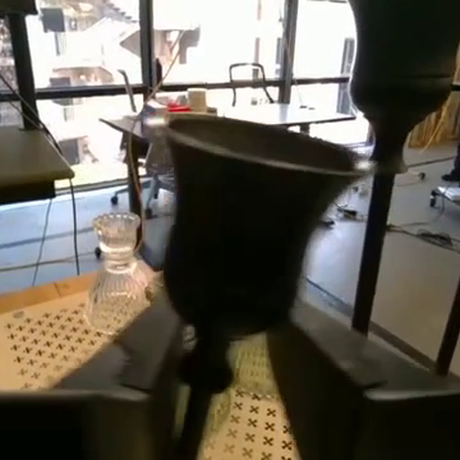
Q1. How far away from the fingertips is the black candle stick holder at x=251, y=219? (in cm) Format: JSON
A1. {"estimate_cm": 4.4}

